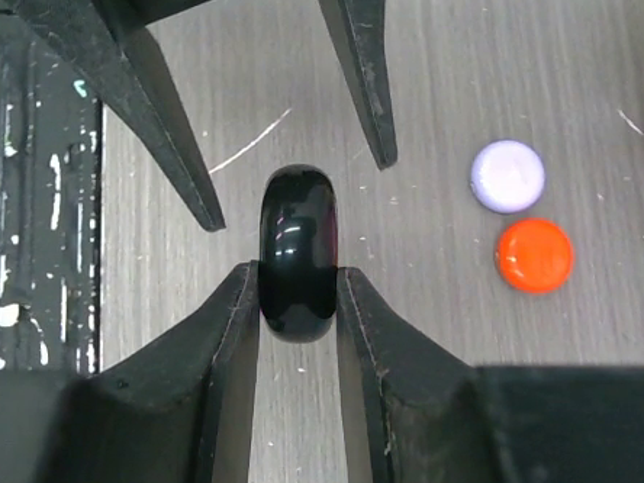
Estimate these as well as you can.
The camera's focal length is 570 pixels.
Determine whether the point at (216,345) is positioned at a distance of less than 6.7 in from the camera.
yes

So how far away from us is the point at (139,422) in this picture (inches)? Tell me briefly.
1.9 in or so.

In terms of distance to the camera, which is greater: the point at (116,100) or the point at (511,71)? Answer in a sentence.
The point at (511,71) is further.

